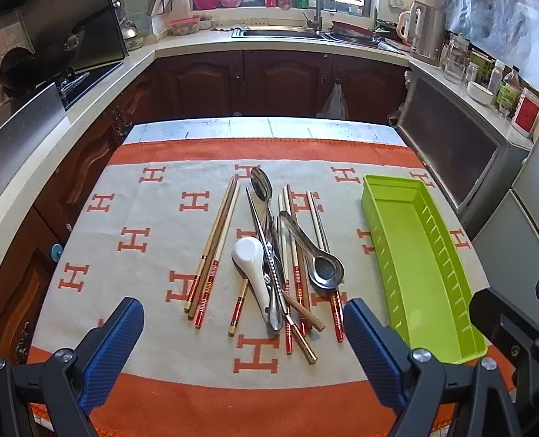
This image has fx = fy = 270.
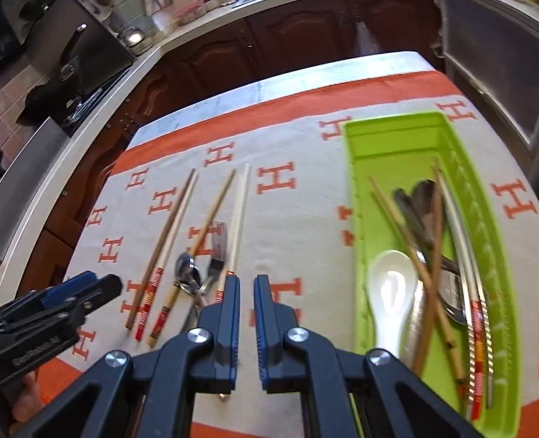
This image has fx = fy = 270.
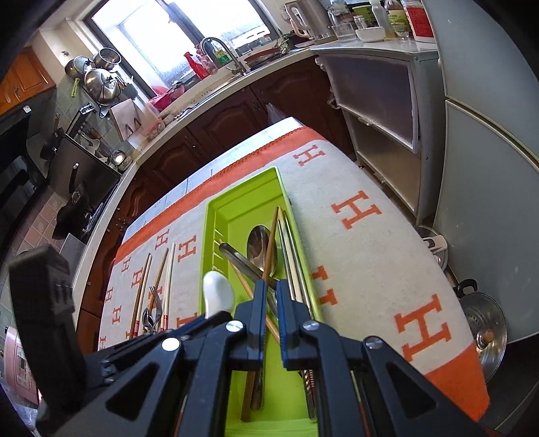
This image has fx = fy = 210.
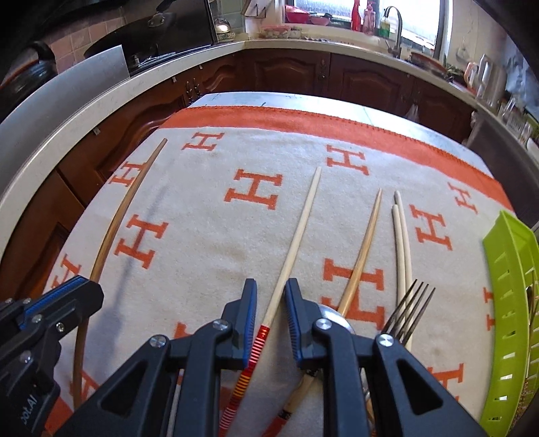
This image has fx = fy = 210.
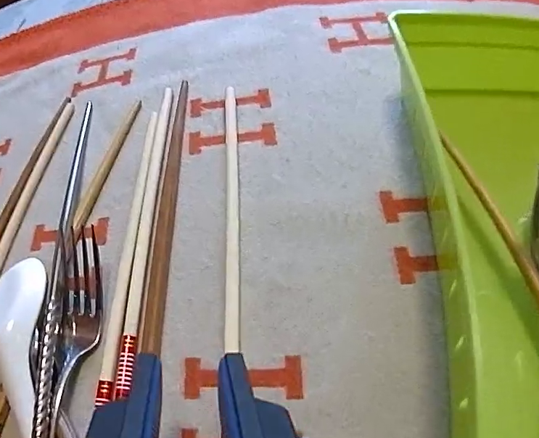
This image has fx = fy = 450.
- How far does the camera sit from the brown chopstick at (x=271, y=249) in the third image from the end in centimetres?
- 21.5 centimetres
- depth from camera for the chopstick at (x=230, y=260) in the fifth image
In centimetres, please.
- 18.8 centimetres
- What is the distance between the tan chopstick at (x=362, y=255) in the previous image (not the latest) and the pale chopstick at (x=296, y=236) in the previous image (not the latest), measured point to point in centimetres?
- 5.1 centimetres
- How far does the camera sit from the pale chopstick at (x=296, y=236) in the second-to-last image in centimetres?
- 15.2 centimetres
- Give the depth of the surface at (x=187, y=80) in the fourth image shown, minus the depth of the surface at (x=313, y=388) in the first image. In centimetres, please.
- 15.0 centimetres
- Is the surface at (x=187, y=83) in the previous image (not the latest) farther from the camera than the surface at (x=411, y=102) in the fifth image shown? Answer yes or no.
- yes
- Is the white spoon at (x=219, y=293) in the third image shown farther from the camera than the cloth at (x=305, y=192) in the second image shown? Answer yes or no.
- no
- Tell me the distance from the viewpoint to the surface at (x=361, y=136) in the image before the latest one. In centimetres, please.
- 23.8 centimetres
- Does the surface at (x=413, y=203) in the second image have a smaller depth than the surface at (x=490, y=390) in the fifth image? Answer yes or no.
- no
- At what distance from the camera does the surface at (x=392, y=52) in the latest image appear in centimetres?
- 24.8 centimetres
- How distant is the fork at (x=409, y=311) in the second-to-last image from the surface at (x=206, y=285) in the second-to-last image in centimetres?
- 14.4 centimetres
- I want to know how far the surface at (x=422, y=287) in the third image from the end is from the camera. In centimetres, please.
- 14.3 centimetres
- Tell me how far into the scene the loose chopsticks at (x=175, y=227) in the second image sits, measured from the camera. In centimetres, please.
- 32.3 centimetres
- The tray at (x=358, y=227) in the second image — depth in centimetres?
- 18.9 centimetres
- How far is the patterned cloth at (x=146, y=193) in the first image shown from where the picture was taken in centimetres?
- 41.6 centimetres
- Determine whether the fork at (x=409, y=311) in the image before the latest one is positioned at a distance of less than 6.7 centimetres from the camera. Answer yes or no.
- no
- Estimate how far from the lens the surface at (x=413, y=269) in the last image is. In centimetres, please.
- 17.4 centimetres
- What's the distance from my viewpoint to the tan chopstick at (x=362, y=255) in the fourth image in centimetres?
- 13.7 centimetres
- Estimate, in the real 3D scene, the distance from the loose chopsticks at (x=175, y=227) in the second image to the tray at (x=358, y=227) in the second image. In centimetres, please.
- 22.8 centimetres
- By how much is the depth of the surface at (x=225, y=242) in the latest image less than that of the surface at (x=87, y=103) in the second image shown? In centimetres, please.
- 47.9 centimetres
